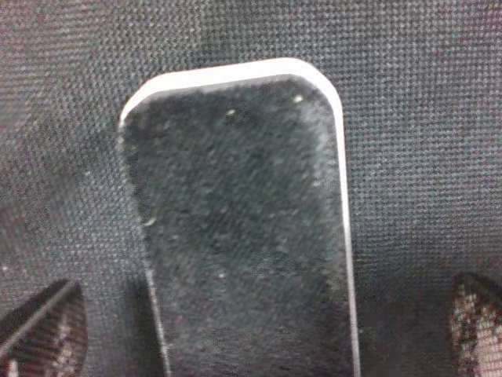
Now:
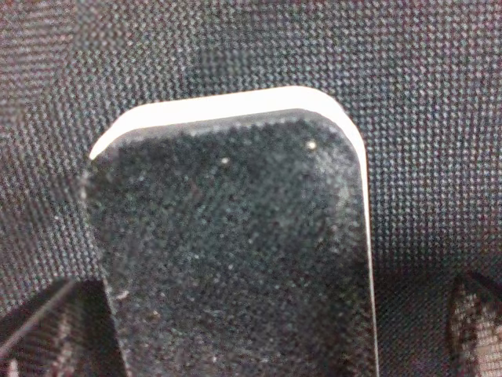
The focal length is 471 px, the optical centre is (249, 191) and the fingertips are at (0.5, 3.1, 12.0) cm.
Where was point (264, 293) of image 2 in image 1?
[261, 221]
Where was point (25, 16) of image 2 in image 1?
[65, 3]
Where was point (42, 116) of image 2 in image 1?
[79, 85]
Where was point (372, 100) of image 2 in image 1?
[348, 71]
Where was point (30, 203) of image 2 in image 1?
[67, 160]
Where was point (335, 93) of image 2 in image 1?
[318, 65]
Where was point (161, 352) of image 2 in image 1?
[179, 270]
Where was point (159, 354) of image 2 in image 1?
[177, 272]
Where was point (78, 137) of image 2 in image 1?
[108, 103]
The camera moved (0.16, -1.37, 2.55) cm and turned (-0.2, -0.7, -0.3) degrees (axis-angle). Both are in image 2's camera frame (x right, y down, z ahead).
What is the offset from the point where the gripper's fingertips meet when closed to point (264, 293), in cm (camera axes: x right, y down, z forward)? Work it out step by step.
In image 1: (261, 221)
Lens distortion: small
Without the rotation = (261, 221) rotated by (0.2, 0.7, 0.3) degrees = (267, 219)
Disparity in y = 219 − 293 = -74 px
Pixels from centre = 219 − 191 = 28 px
Depth = (focal length × move down − pixels from centre × move ahead) ÷ disparity = (471 × (-1.37) − 28 × 2.55) ÷ (-74) = (-645.27 − 71.4) ÷ (-74) = -716.67 ÷ (-74) = 9.7 cm
Right of the camera = (x − centre x) × depth ÷ focal length = (264 − 249) × 9.7 ÷ 471 = 0.3 cm
Down from the camera = (y − centre y) × depth ÷ focal length = (293 − 191) × 9.7 ÷ 471 = 2.1 cm
From the fingertips = (right, down, depth) − fingertips = (0.3, 2.1, 9.7) − (0.5, 3.1, 12.0) = (-0.2, -1.0, -2.3) cm
If I closed now, would that point be between the fingertips? maybe
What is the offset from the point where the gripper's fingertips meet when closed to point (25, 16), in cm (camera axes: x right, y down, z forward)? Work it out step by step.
In image 1: (65, 3)
Lens distortion: small
Without the rotation = (65, 3) rotated by (0.2, 0.7, 0.3) degrees = (72, 1)
Disparity in x = 72 − 25 = 47 px
Pixels from centre = 72 − 249 = -177 px
Depth = (focal length × move right − pixels from centre × move ahead) ÷ disparity = (471 × 0.16 − (-177) × 2.55) ÷ 47 = (75.36 − (-451.35)) ÷ 47 = 526.71 ÷ 47 = 11.2 cm
Right of the camera = (x − centre x) × depth ÷ focal length = (25 − 249) × 11.2 ÷ 471 = -5.3 cm
Down from the camera = (y − centre y) × depth ÷ focal length = (16 − 191) × 11.2 ÷ 471 = -4.2 cm
From the fingertips = (right, down, depth) − fingertips = (-5.3, -4.2, 11.2) − (0.5, 3.1, 12.0) = (-5.8, -7.3, -0.8) cm
If I closed now, would that point be between the fingertips? no
